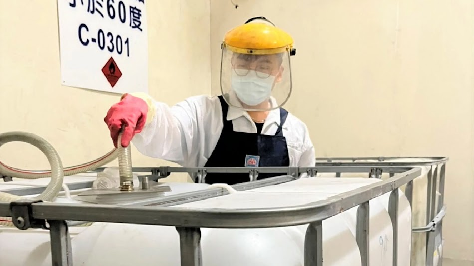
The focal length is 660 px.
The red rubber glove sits 1.72 m from the camera.
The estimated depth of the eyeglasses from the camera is 2.29 m.
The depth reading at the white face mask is 2.30 m.
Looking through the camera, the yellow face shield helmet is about 2.29 m away.
